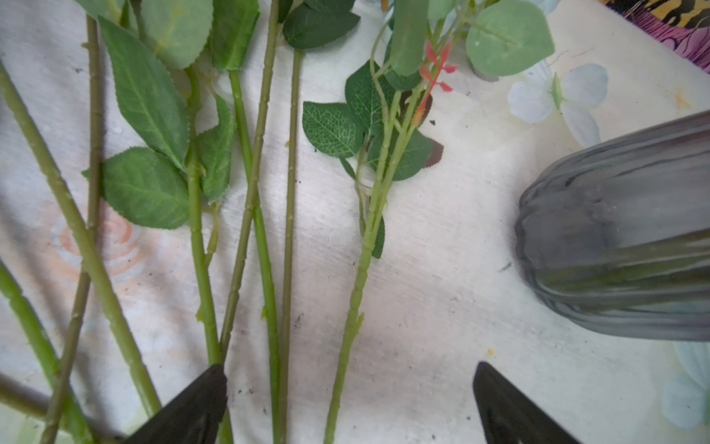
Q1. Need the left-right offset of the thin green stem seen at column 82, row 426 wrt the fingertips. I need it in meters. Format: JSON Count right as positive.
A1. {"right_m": -0.111}

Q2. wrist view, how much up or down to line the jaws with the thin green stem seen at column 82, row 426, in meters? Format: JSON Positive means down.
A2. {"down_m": 0.025}

